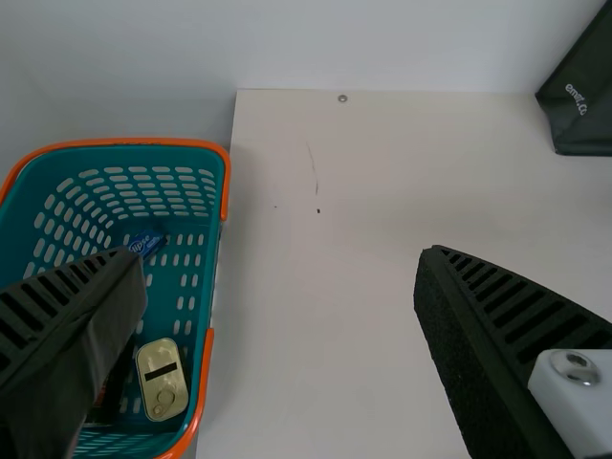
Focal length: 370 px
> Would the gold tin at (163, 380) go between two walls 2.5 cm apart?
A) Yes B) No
B)
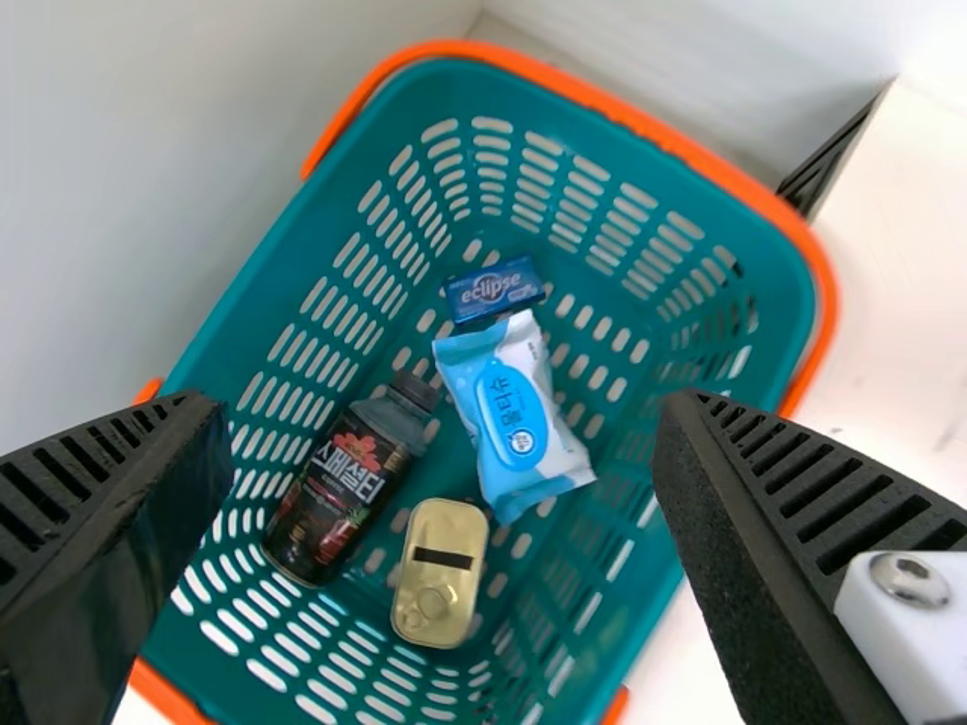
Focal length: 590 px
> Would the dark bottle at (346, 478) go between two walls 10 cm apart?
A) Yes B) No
A)
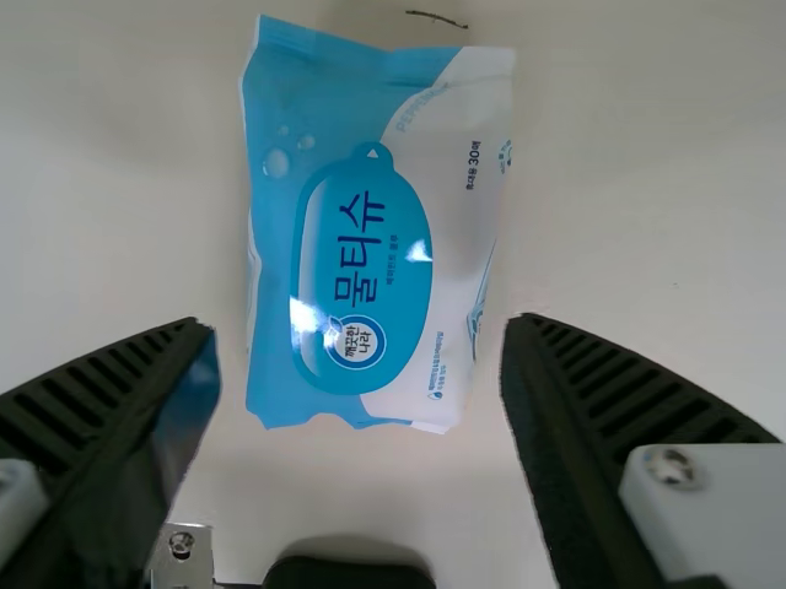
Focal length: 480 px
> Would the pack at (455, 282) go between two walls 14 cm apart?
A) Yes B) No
A)
